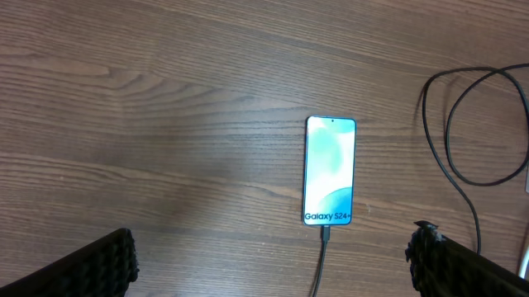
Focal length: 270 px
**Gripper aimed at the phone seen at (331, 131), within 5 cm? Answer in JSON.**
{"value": false}

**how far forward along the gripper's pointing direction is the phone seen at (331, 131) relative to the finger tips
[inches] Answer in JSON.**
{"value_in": 11}

